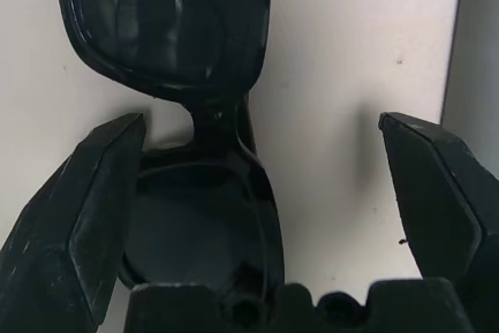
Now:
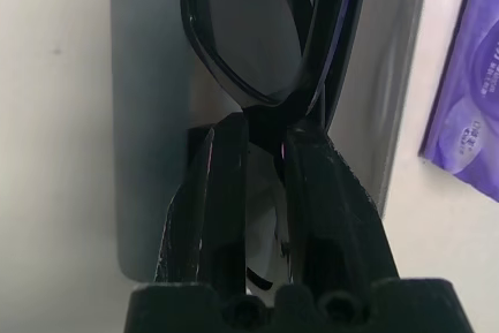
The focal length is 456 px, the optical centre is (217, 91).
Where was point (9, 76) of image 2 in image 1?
[355, 88]
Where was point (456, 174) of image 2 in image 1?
out of view
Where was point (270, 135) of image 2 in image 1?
moved
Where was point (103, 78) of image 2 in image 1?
[436, 89]
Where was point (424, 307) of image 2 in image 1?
on the gripper
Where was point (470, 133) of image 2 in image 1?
out of view
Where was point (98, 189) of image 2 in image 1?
hidden
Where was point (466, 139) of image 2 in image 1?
out of view
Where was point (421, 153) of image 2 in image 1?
out of view
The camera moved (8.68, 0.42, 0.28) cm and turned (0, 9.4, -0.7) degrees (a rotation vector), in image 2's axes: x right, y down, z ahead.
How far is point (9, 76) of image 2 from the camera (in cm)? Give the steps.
In image 1: (355, 88)
Lens distortion: small
Without the rotation = (355, 88) rotated by (0, -9.4, 0.7) degrees = (277, 89)
Disparity in x = 277 - 9 = 268 px
Pixels from centre = 277 - 217 = 60 px
Depth = (focal length * move right - pixels from centre * move ahead) / disparity = (456 * 8.68 - 60 * 0.28) / 268 = (3958.08 - 16.8) / 268 = 3941.28 / 268 = 14.7 cm
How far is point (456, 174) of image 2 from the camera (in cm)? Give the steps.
In image 1: out of view, so can't triangulate
Depth ≈ 20.2 cm
